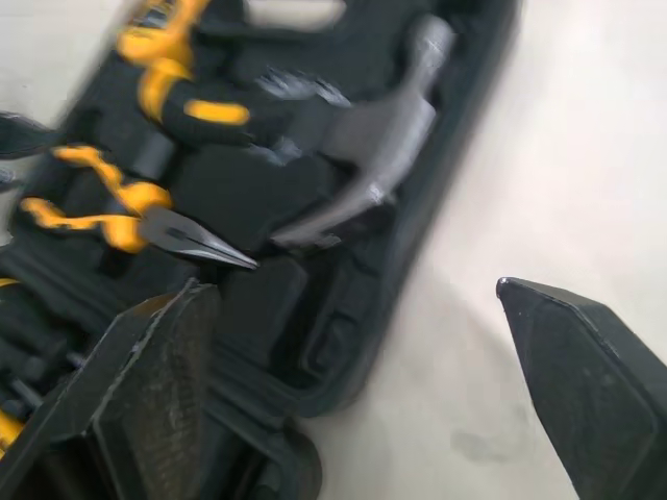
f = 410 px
Q: Nearer to camera: the spot at pixel (435, 297), or the spot at pixel (318, 32)?
A: The spot at pixel (435, 297)
Q: Depth order question: does the spot at pixel (368, 75) come after the spot at pixel (290, 434) going away from the camera? Reply YES or NO.
A: YES
Q: What's the distance from my viewpoint to the spot at pixel (208, 328)?
A: 91 mm
Q: Tell me how far into the scene the spot at pixel (29, 197) sits, measured from the camera.
A: 240 mm
Q: What's the z-distance of the spot at pixel (414, 463) from the camera?
A: 139 mm
Q: distance the spot at pixel (414, 463) and the spot at pixel (29, 197)
A: 250 mm
Q: How much is the distance from the spot at pixel (435, 297) to the spot at pixel (290, 434)?
A: 71 mm
Q: How distant is the spot at pixel (368, 75) from the spot at pixel (318, 32)?
A: 44 mm
